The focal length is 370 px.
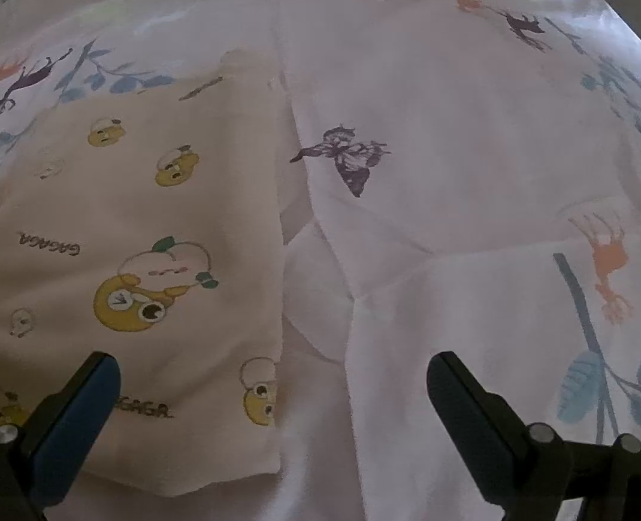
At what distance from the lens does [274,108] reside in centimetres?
21.0

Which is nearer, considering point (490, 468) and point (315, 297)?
point (490, 468)

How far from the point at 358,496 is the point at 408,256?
0.10 meters

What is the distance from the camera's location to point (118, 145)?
18.5cm

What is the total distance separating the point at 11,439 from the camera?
5.3 centimetres

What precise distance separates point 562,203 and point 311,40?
225 millimetres

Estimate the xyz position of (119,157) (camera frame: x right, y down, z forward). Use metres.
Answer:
(-0.111, -0.058, 0.179)

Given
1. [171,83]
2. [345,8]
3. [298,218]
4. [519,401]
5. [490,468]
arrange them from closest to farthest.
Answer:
[490,468]
[519,401]
[298,218]
[171,83]
[345,8]

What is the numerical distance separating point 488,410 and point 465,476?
0.196 ft

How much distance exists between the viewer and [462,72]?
25.2 cm

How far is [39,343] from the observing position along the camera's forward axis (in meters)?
0.11

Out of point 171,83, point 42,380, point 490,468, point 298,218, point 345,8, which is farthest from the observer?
point 345,8

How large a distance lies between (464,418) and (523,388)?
0.238 feet

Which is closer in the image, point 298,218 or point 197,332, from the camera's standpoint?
point 197,332

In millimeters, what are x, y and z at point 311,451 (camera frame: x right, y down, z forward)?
(-2, 67, 118)

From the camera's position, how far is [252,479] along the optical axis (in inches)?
4.37

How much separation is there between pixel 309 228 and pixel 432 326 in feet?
0.23

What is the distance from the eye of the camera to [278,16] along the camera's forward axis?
28.7cm

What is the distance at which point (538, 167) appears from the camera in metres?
0.20

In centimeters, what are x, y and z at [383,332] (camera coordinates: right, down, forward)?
(2.5, 2.8, 14.3)

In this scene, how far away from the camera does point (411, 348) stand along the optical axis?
141mm

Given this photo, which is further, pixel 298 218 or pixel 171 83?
pixel 171 83

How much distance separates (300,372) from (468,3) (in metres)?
0.44
